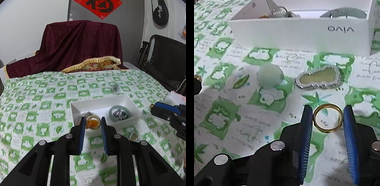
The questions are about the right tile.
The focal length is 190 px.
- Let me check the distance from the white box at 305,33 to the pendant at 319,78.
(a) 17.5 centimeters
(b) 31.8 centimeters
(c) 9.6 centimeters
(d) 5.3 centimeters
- (d) 5.3 centimeters
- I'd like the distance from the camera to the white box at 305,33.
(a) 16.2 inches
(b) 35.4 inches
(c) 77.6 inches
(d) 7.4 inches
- (d) 7.4 inches
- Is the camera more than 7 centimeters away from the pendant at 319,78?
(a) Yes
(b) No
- (a) Yes
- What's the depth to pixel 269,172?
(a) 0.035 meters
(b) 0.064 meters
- (b) 0.064 meters
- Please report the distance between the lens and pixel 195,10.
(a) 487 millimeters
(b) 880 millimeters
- (a) 487 millimeters
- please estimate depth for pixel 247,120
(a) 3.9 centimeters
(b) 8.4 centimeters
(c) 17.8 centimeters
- (c) 17.8 centimeters
